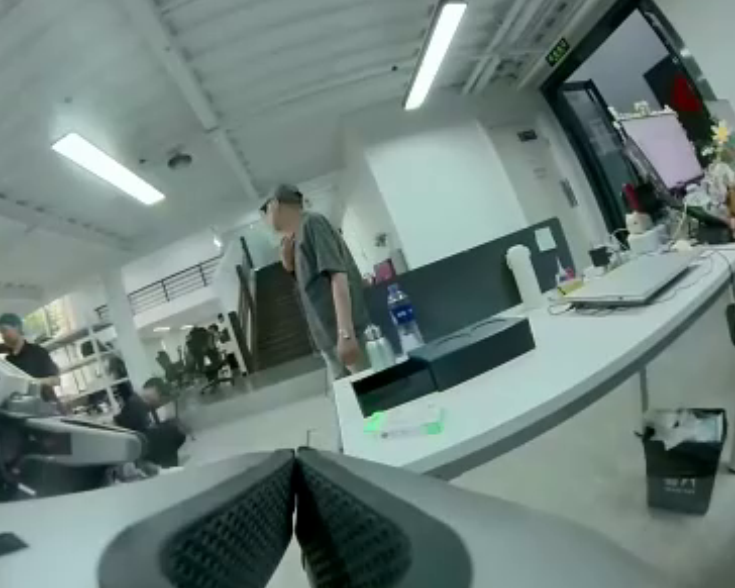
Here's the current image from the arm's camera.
nearer the camera? the spot at (61, 144) or the spot at (396, 168)
Options: the spot at (61, 144) | the spot at (396, 168)
-> the spot at (61, 144)
How far is the spot at (394, 197) to the spot at (249, 433)?
Options: 5.6 m | 2.9 m
-> 2.9 m
Check whether the distance from the camera to the spot at (235, 176) exceeds 7 m.
Options: Yes | No
-> No
How far off is the spot at (249, 433) from whoever took this picture?
Options: 2.9 m | 6.0 m
-> 2.9 m
closer to camera: the spot at (394, 197) or the spot at (299, 405)?
Options: the spot at (299, 405) | the spot at (394, 197)
-> the spot at (394, 197)
From this vantage point, how far off is the spot at (544, 71)?
Options: 3.2 m | 4.5 m | 2.3 m
-> 3.2 m
